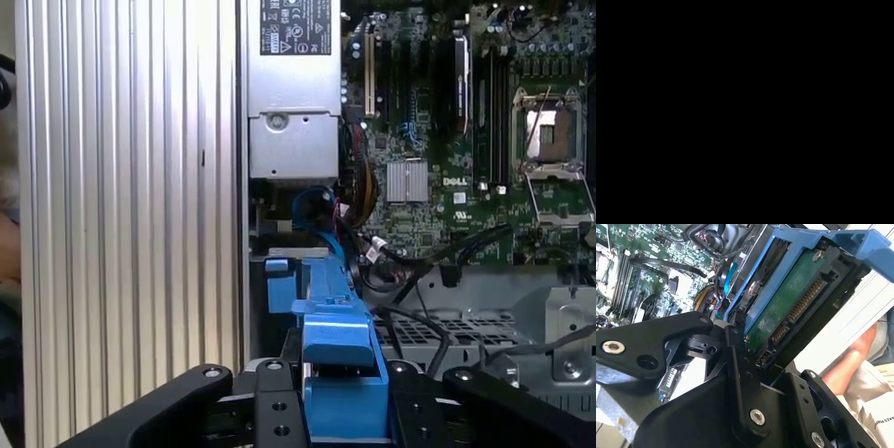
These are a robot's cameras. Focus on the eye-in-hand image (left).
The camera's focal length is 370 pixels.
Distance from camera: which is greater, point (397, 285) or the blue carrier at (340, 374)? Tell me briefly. That's point (397, 285).
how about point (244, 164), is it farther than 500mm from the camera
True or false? false
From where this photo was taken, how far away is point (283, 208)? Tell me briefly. Its depth is about 346mm.
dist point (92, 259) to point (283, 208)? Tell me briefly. Straight line: 244mm.
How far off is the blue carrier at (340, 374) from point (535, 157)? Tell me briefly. The distance is about 395mm.
